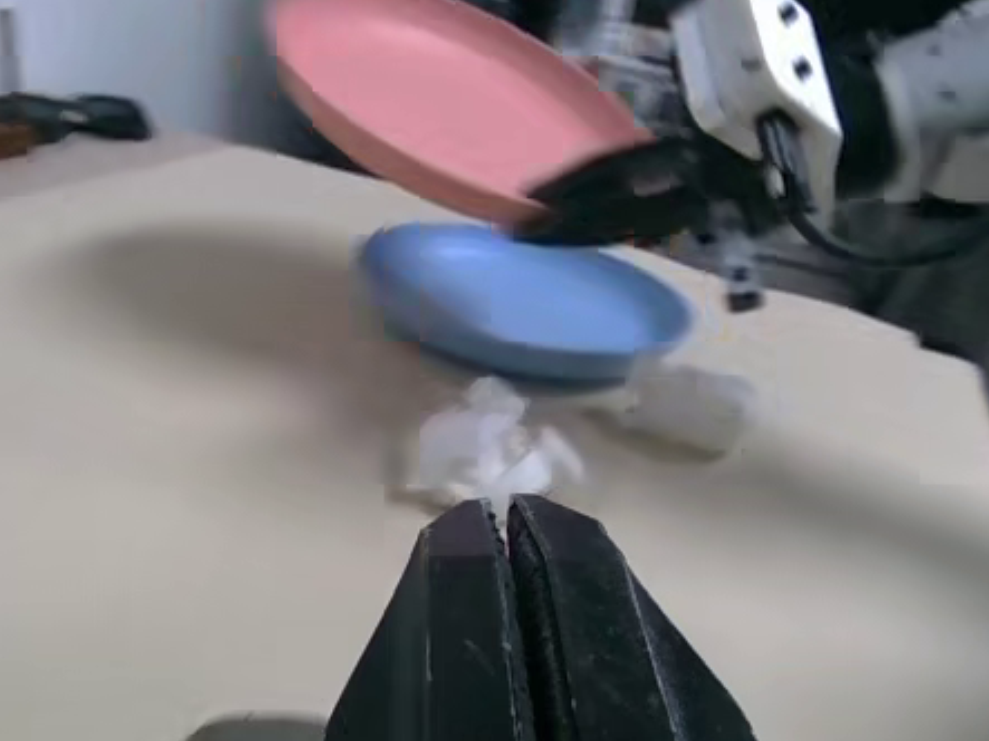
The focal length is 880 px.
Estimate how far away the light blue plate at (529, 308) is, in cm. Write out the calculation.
True size ≈ 17.3 cm
Edges: (362, 273), (679, 341)
Size in the image = √((679 − 362)² + (341 − 273)²) = 324 px
Distance from the camera = focal length × true size / size in the image = 880 × 17.3 / 324 = 47.0 cm
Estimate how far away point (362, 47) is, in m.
0.44
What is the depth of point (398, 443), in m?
0.36
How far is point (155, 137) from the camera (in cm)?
77.4
